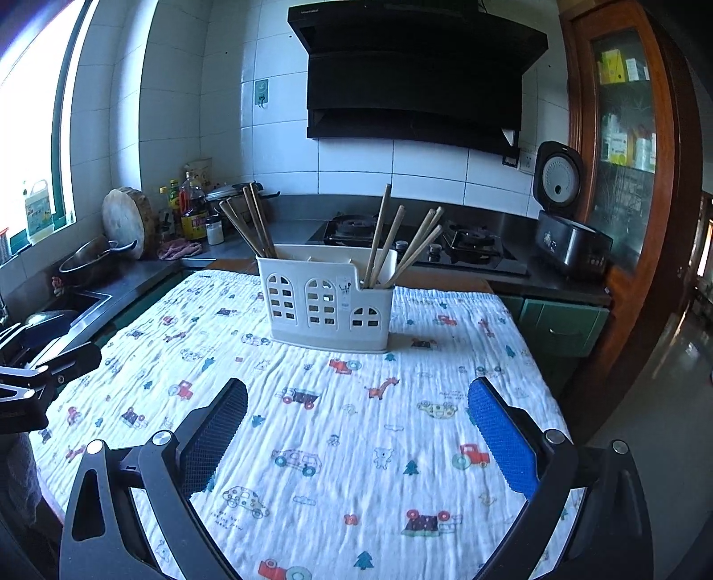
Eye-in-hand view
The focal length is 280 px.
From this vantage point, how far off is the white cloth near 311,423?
11.4 inches
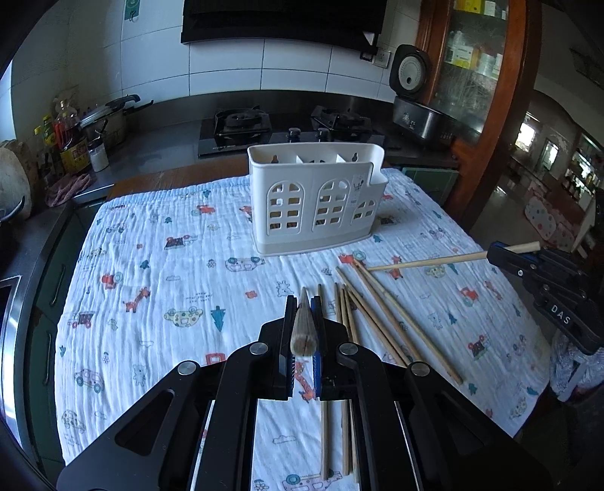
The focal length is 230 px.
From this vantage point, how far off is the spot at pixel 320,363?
2.8 inches
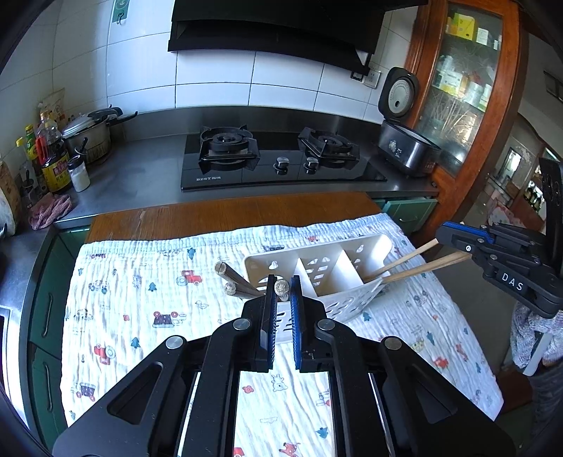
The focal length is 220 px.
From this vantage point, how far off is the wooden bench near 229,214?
18.5 inches
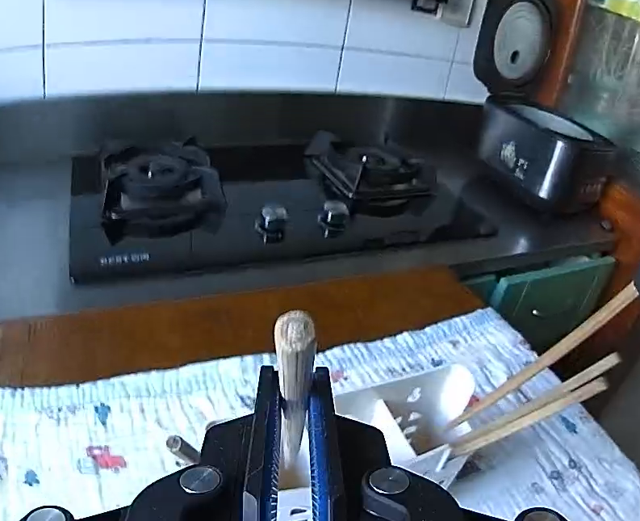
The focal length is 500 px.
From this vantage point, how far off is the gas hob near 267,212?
30.2 inches
